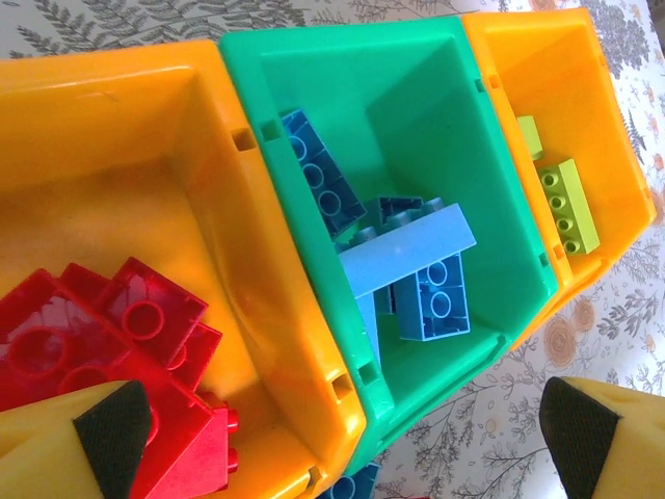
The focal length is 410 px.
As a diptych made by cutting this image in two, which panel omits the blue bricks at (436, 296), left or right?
Left
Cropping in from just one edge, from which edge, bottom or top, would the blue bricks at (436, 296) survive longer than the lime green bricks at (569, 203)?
Top
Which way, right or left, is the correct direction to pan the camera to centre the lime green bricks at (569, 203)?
Right
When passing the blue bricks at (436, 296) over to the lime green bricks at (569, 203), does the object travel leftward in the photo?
No
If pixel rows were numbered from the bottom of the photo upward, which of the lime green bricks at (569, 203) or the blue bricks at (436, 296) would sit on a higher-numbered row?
The lime green bricks
